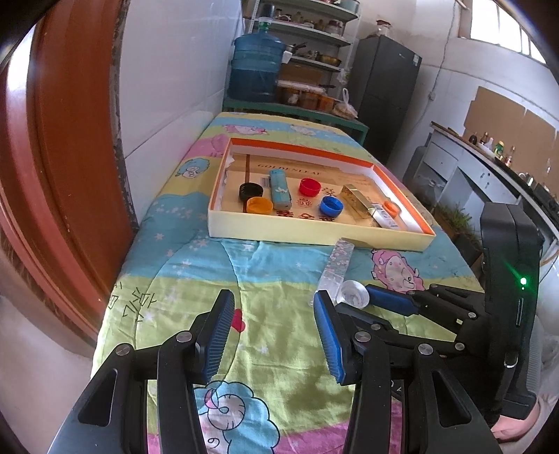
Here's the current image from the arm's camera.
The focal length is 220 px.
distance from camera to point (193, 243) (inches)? 8 inches
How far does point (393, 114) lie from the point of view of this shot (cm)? 174 centimetres
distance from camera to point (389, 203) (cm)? 32 centimetres
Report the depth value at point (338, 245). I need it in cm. 21 centimetres
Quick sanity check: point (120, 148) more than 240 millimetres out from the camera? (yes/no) No
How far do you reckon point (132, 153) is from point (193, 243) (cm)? 12 centimetres
